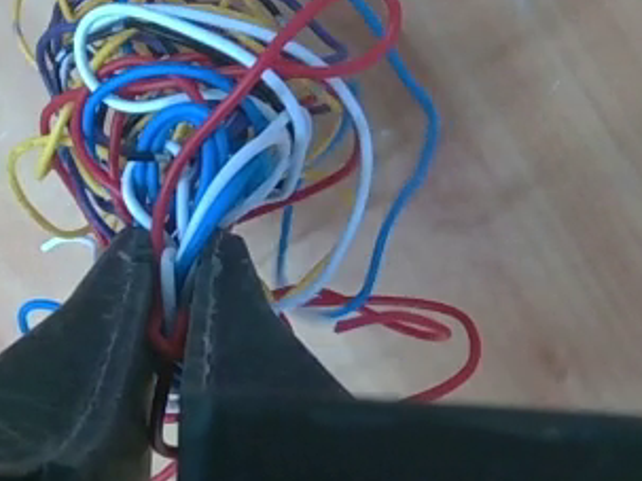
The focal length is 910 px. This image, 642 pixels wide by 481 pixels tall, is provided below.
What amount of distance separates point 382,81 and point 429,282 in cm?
4.8

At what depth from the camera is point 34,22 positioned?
0.216 m

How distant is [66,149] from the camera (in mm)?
161

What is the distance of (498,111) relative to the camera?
19.7 cm

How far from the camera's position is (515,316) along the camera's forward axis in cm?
21.3

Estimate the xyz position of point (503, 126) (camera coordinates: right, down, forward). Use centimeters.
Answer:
(3.8, -2.5, 19.8)

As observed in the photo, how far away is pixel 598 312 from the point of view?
0.209 metres

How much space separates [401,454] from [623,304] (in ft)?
0.599

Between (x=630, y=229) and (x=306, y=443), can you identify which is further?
(x=630, y=229)

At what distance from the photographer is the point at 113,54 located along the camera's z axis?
156mm

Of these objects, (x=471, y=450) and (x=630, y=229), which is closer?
(x=471, y=450)

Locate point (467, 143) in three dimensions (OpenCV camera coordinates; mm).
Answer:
(31, -22, 202)

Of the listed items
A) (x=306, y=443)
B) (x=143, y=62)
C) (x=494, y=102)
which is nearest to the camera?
(x=306, y=443)

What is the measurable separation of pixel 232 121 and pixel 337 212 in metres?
0.076

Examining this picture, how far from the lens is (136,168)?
5.77 inches

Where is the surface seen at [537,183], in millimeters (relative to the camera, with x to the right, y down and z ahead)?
(45, -13, 201)

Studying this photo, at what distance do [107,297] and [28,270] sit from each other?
0.145 metres

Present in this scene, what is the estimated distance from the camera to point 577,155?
19.7 cm

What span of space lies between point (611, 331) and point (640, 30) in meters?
0.066

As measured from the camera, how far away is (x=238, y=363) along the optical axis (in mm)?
91

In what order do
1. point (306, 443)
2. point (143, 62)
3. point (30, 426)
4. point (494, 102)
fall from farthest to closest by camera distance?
1. point (494, 102)
2. point (143, 62)
3. point (30, 426)
4. point (306, 443)
